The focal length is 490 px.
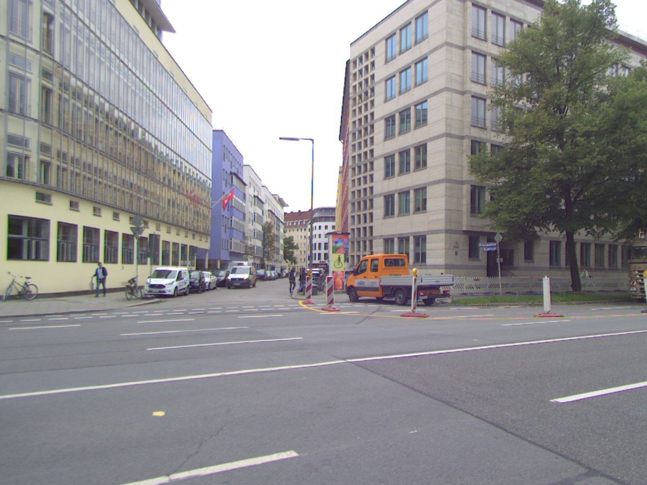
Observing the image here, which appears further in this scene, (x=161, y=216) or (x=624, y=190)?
(x=161, y=216)

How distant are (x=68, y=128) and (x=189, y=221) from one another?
2134 cm

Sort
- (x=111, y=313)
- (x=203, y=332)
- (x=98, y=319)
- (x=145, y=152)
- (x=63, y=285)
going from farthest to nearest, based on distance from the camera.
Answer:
(x=145, y=152) → (x=63, y=285) → (x=111, y=313) → (x=98, y=319) → (x=203, y=332)

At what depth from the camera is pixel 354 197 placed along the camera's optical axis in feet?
140

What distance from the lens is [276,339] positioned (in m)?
9.10

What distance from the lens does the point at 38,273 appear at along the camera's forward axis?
23.5 metres

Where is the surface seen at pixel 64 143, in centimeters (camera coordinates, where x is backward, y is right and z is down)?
(-2547, -1310, -481)

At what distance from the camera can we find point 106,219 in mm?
30104

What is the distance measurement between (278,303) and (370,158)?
24.8 metres

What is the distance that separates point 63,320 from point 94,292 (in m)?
13.2

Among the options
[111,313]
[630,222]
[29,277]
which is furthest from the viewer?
[630,222]

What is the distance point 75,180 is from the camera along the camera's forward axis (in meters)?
26.8

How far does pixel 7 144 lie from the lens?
22.1m

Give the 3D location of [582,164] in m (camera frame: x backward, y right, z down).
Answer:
(-26.07, 14.19, -4.11)

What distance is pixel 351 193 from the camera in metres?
43.6

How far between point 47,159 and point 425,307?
62.9 ft

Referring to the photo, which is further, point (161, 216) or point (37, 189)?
point (161, 216)

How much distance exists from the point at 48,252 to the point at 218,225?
1450 inches

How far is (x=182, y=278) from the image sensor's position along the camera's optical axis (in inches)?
1239

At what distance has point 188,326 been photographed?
11521mm

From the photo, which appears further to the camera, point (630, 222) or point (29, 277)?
point (630, 222)

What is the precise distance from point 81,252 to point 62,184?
4445mm

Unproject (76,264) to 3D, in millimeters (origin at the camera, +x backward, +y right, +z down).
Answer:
(-26716, -13200, 1149)
